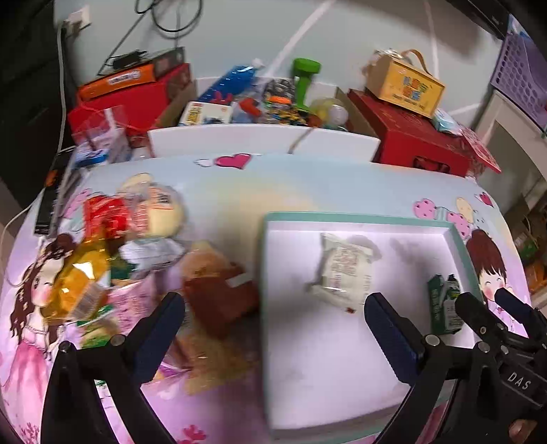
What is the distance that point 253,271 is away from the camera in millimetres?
213

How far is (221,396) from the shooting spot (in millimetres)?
138

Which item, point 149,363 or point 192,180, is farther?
point 192,180

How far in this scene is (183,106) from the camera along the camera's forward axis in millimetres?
433

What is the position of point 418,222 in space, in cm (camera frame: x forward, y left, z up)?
(24.4, -19.5, 0.2)

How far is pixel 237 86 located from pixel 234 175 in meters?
0.315

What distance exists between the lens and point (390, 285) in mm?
211

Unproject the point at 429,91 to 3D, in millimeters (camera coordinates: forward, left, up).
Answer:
(393, -420, 362)

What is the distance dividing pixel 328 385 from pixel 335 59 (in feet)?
2.194

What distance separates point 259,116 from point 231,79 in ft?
0.464

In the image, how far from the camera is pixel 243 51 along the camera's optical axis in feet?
1.428

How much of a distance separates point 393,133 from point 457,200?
7.42 inches

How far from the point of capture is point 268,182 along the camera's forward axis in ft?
0.951

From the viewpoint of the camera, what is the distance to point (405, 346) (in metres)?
0.060

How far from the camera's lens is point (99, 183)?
269mm

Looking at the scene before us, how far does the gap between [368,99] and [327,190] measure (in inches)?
14.31

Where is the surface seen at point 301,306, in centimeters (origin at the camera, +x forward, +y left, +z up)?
(19.4, -2.7, -8.0)

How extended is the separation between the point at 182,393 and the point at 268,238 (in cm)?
18.3

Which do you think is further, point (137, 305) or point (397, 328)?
point (137, 305)

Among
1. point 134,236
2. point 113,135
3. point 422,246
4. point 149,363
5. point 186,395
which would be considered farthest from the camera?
point 113,135

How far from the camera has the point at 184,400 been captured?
0.129 meters

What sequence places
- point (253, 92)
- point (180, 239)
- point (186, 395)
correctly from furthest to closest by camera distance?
point (253, 92) > point (180, 239) > point (186, 395)
